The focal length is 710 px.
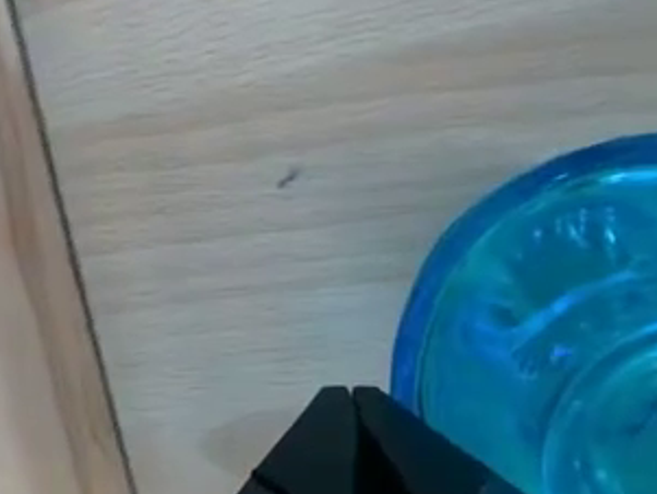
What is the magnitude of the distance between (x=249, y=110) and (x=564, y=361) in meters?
0.095

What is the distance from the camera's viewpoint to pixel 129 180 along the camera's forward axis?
0.608ft

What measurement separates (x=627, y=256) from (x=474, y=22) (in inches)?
2.59

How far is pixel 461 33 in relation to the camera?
0.168m

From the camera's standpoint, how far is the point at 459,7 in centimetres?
16.7

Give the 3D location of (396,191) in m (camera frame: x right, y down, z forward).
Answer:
(0.016, -0.013, 0.175)

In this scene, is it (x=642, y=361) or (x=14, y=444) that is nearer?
(x=642, y=361)

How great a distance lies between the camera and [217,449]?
193 millimetres

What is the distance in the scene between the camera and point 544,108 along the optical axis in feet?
0.550

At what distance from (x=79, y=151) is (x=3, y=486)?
14.9cm

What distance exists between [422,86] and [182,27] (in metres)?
0.061

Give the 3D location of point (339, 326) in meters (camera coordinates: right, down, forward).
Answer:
(0.003, 0.021, 0.183)

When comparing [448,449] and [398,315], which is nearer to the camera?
[448,449]

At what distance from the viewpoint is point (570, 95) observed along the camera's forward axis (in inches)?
6.55

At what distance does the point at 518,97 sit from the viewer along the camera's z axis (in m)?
0.168

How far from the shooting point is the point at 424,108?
0.172 m

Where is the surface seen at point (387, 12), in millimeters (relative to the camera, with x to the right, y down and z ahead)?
(13, -55, 170)

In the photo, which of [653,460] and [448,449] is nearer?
[448,449]

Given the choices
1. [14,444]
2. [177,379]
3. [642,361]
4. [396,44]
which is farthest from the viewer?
[14,444]

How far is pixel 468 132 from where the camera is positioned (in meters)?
0.171

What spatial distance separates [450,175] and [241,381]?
77 millimetres

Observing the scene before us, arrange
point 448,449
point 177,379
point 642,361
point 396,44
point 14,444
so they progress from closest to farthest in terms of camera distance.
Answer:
point 448,449, point 642,361, point 396,44, point 177,379, point 14,444

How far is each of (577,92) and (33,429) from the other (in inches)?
8.39
